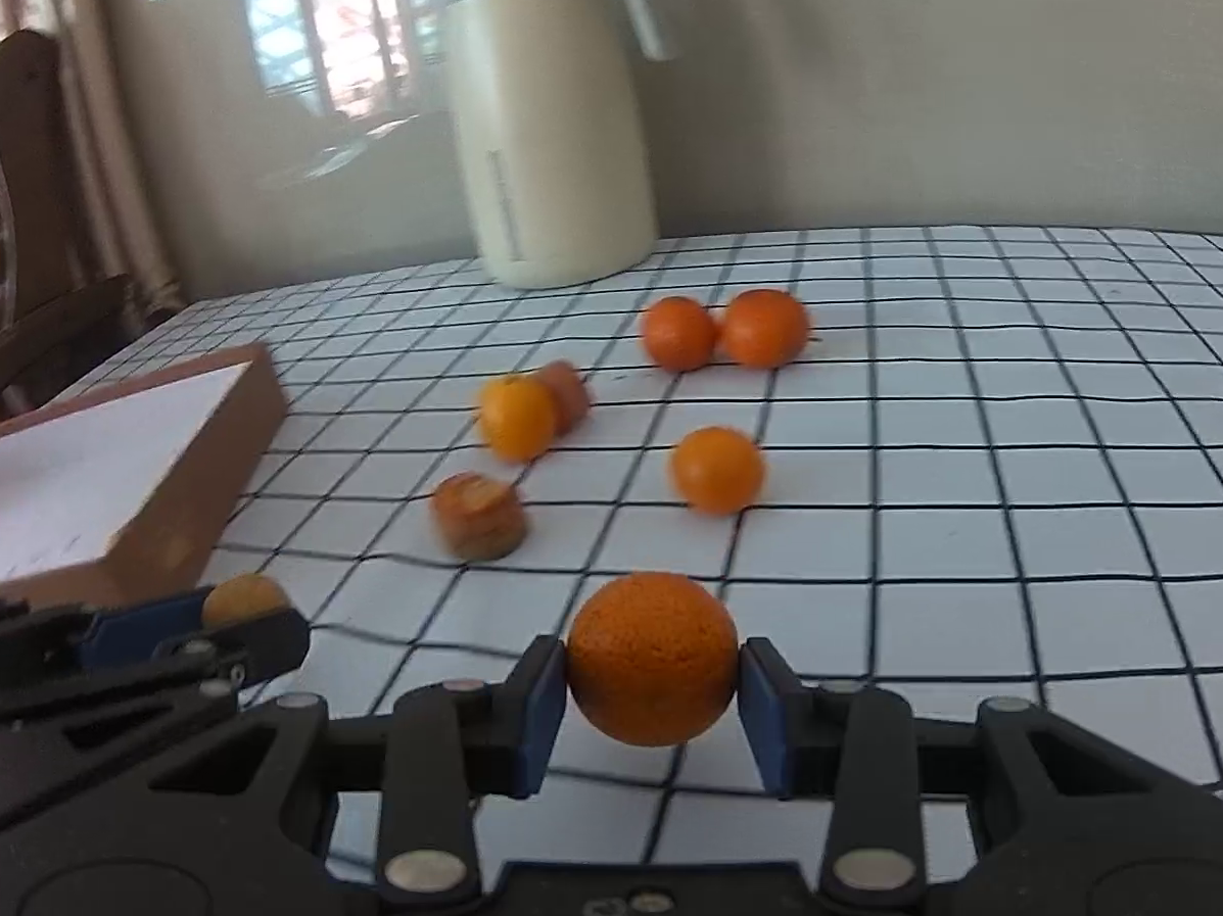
Cropping slivers off the image's lower edge, which object is lost sooner, the cream thermos jug or the big orange at 764,322?
=> The big orange.
If the robot exchanged the positions of the big orange at 764,322 and the cream thermos jug, would the big orange at 764,322 appear on the left or right of the cream thermos jug?
=> Left.
The big orange at 764,322 is smaller than the cream thermos jug in real life: false or true?
=> True.
Leave the leftmost of the two items and take the other. Which one gets taken, the cream thermos jug or the big orange at 764,322?
=> The big orange.
If the ratio of the length of the cream thermos jug to the length of the big orange at 764,322 were reported as greater than 1, would that be an error?
=> No.
